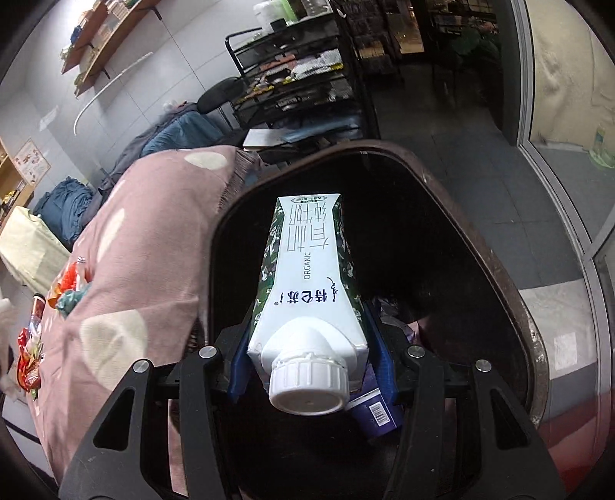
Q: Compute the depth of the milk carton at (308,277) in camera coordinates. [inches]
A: The estimated depth of the milk carton at (308,277) from the camera is 4.1 in.
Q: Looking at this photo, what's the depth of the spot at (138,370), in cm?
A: The estimated depth of the spot at (138,370) from the camera is 6.0 cm.
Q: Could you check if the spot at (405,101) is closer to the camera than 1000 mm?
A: no
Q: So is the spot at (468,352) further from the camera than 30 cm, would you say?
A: no
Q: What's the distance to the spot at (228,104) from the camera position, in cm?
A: From where the picture was taken, the spot at (228,104) is about 104.9 cm away.
